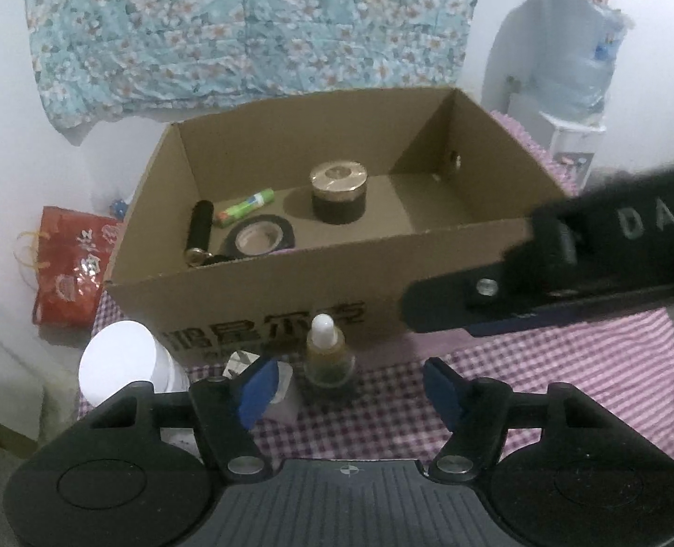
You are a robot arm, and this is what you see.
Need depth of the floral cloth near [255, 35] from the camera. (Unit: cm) About 71.4cm from the camera.
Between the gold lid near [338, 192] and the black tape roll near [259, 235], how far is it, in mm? Around 85mm, point to point.
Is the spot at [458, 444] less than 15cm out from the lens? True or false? true
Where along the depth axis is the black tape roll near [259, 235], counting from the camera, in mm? The camera is 328mm from the black tape roll near [259, 235].
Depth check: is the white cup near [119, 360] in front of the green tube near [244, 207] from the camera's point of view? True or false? true
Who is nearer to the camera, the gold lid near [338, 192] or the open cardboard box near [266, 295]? The open cardboard box is closer to the camera.
